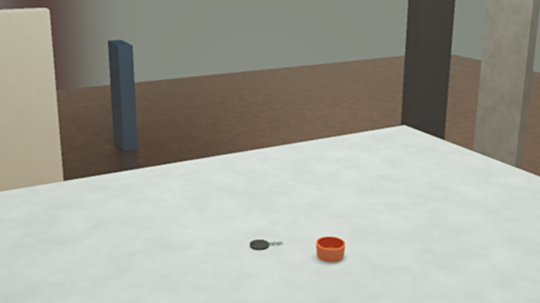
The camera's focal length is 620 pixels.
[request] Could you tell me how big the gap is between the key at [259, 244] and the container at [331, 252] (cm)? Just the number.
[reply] 5.0
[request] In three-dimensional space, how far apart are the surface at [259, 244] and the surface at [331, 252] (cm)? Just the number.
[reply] 10.5
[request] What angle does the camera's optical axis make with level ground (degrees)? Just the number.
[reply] 19
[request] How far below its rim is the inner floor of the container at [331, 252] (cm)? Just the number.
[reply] 1.5
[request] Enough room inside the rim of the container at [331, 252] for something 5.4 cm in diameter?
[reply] No
